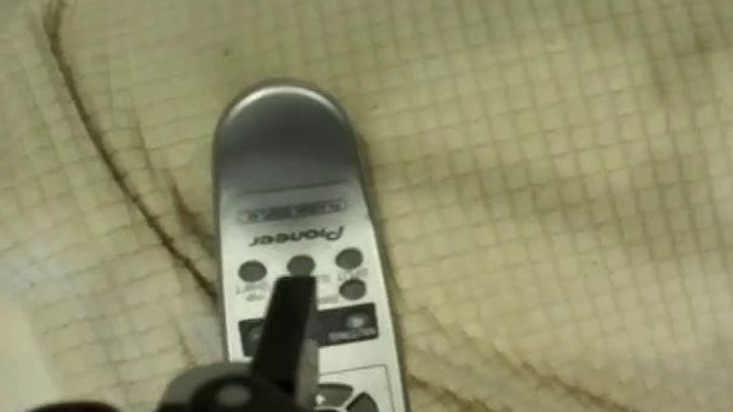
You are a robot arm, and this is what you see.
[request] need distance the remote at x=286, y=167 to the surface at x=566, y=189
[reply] About 3.1 in.
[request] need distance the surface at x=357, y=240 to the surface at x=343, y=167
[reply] About 0.7 in.
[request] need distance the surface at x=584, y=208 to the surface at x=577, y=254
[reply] About 0.5 in.
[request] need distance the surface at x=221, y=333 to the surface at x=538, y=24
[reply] About 4.7 in.
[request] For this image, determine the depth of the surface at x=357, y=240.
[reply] The camera is 8.6 in from the surface at x=357, y=240.
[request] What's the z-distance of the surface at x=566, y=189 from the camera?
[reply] I'd estimate 9.5 in.
